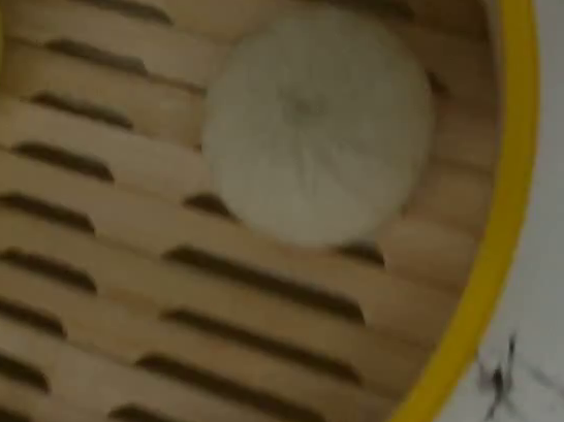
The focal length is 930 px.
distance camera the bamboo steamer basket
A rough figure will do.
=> 0.20m.
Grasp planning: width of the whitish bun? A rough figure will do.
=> 0.06m.
